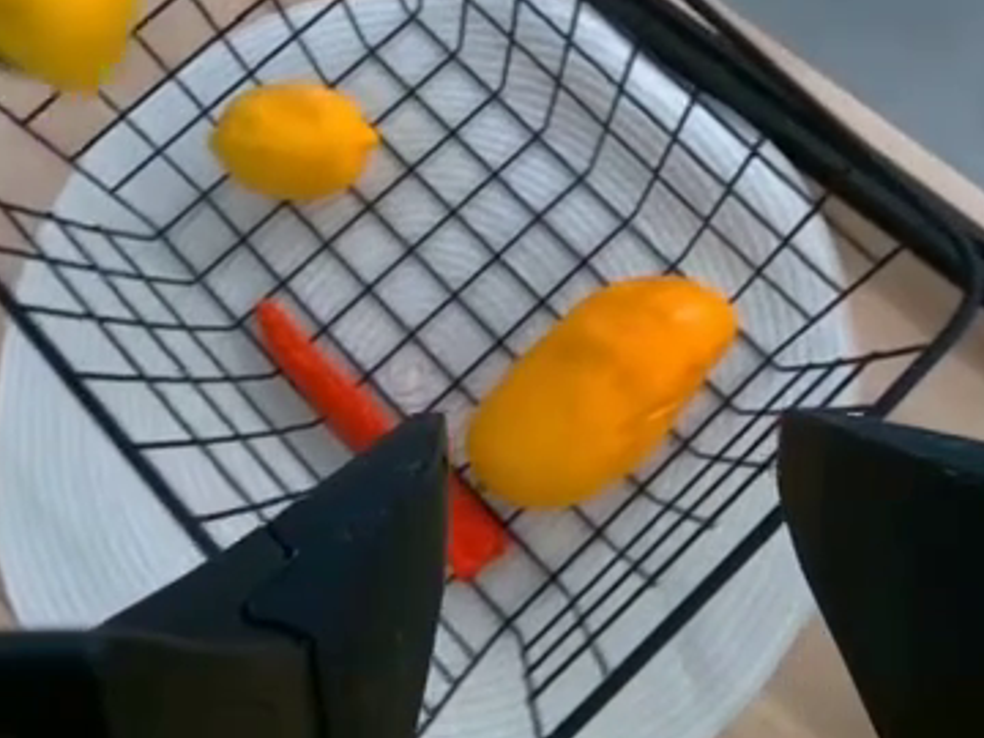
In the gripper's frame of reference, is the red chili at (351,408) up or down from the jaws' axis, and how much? 11.3 cm down
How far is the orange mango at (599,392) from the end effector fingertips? 21.4 cm
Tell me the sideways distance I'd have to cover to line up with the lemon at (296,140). 10.9 cm left
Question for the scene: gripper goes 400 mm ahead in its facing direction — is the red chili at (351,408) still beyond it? no
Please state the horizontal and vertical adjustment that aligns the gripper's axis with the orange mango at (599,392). 1.2 cm right and 9.0 cm down
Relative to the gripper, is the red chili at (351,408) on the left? yes
